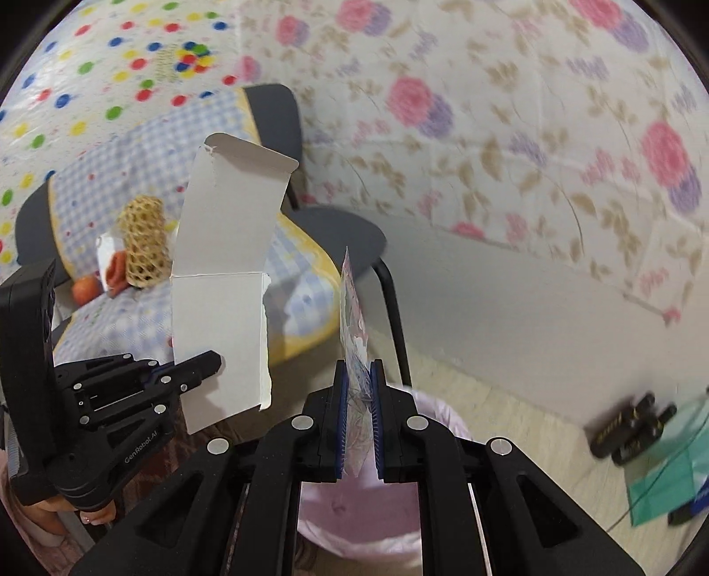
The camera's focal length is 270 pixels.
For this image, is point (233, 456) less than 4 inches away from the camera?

Yes

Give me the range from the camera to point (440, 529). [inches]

It's 1.5 inches away.

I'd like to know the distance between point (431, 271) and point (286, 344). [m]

I get 0.434 metres.

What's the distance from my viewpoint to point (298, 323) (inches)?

12.7 inches.

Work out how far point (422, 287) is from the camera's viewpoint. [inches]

I'd say 27.0 inches.

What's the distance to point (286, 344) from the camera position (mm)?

I'd estimate 316 millimetres.

